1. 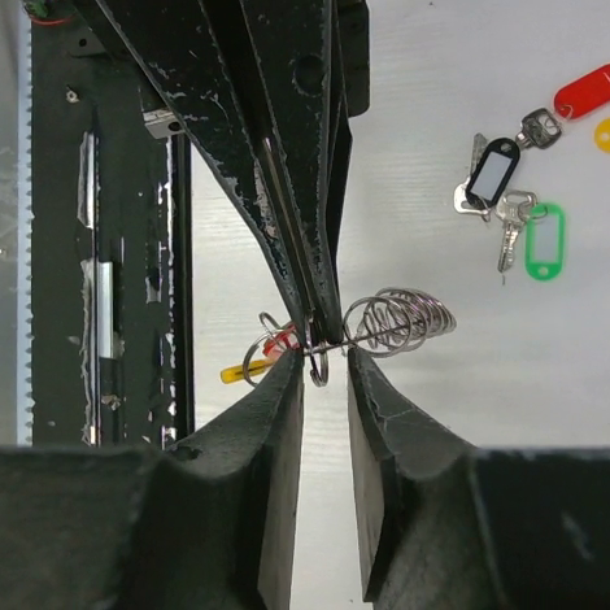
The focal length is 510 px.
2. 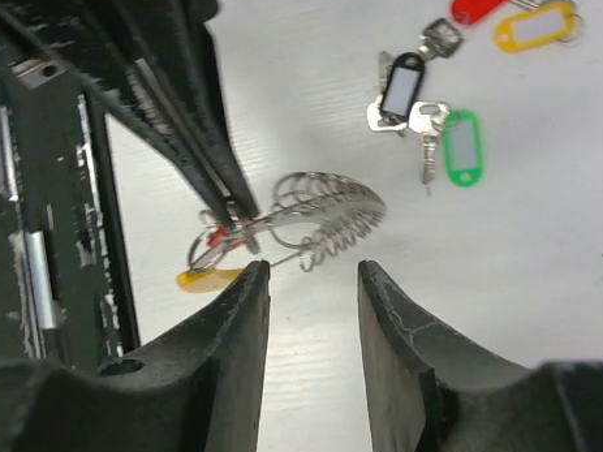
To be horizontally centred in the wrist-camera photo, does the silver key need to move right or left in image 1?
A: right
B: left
B: left
